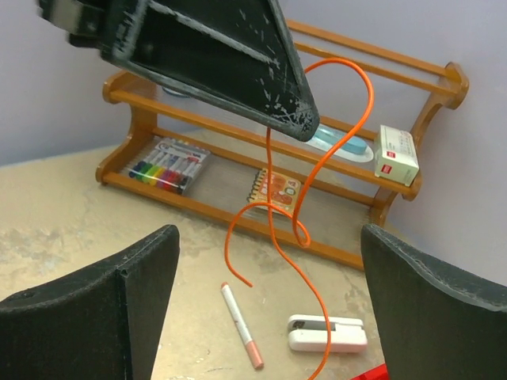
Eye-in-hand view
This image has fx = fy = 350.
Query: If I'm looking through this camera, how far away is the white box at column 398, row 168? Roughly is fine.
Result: The camera sees the white box at column 398, row 168 at a depth of 49 cm.
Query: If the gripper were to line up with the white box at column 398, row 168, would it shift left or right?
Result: Horizontally, the white box at column 398, row 168 is offset from the gripper to the right.
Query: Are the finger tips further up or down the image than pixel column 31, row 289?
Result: In the image, the finger tips appear further up.
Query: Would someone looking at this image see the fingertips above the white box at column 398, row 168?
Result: No.
